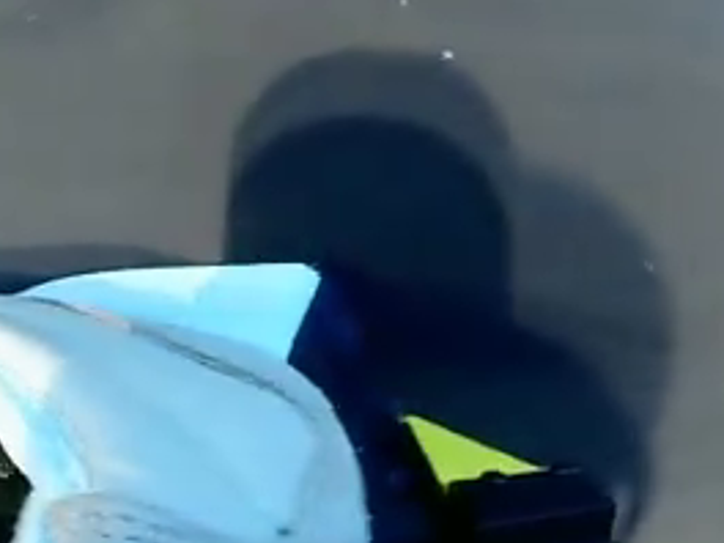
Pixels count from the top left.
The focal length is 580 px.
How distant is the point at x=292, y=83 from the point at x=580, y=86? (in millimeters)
It comes to 75 millimeters.
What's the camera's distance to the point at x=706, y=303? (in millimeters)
About 143 millimeters.
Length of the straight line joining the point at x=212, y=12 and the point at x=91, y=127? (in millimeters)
About 44 millimeters.
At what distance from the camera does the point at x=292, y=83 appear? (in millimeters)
Depth: 137 millimeters.
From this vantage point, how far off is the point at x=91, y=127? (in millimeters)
136 millimeters, roughly.
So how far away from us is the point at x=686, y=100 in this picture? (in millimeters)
141 millimeters or so.
